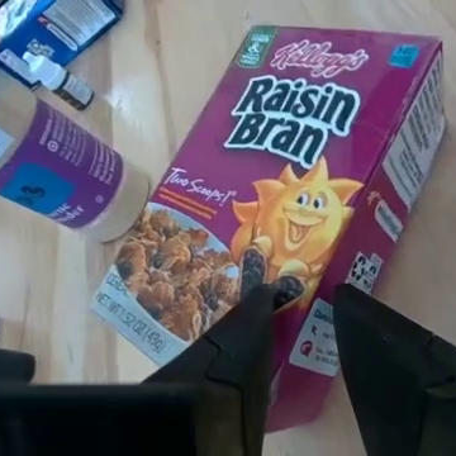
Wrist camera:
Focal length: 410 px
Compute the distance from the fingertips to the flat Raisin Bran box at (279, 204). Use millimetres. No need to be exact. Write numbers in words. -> Twenty-seven millimetres
